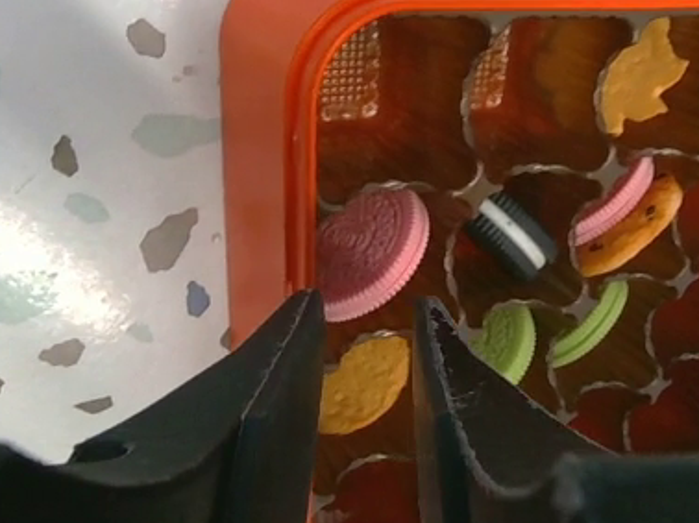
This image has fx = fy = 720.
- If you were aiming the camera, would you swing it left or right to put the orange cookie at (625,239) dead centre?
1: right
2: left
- 1
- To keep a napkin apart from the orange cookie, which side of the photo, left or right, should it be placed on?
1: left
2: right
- 1
